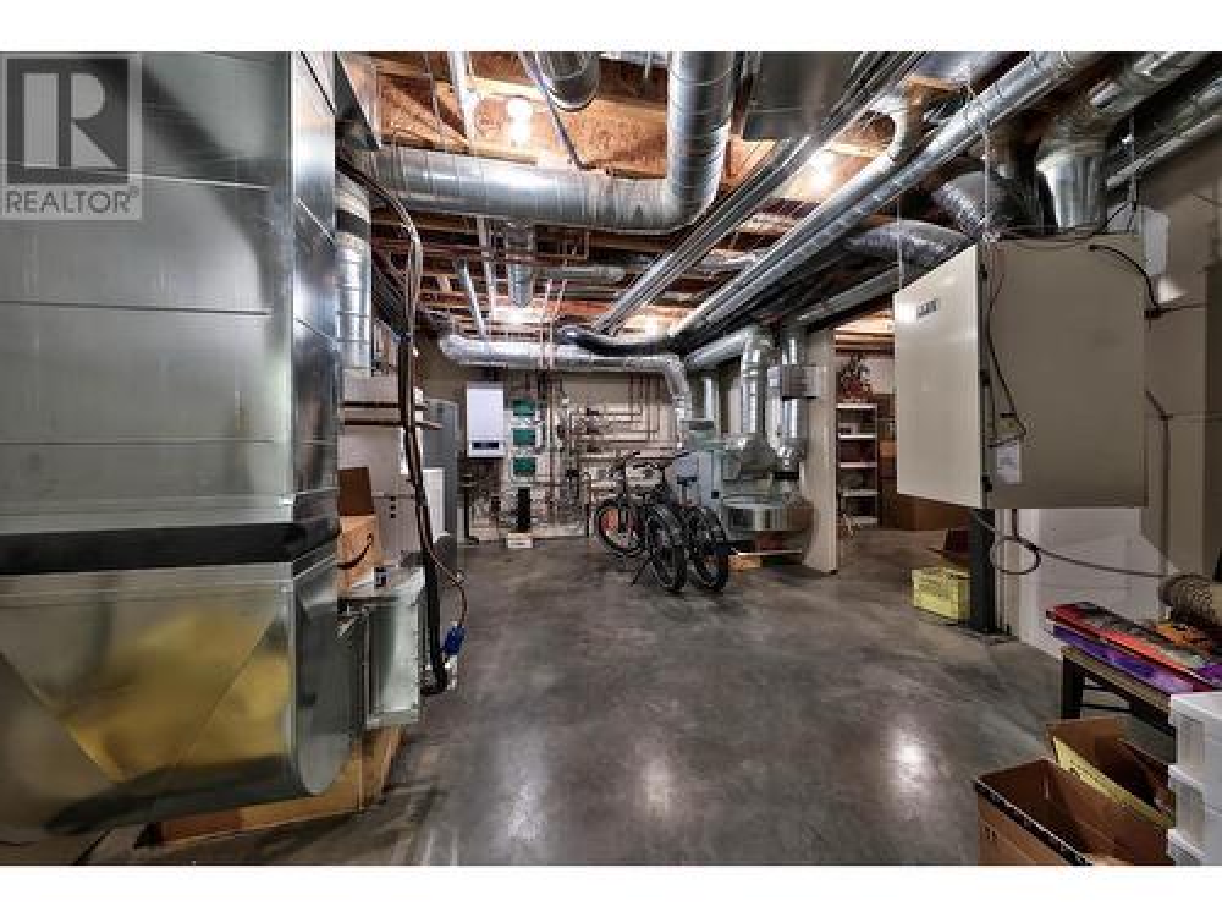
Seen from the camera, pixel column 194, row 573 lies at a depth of 45.0 inches.
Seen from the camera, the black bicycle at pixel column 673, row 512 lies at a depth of 143.2 inches.
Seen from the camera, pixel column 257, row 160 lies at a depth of 46.6 inches.
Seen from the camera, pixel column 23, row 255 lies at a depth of 43.5 inches.
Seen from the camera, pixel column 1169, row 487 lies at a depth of 82.1 inches.
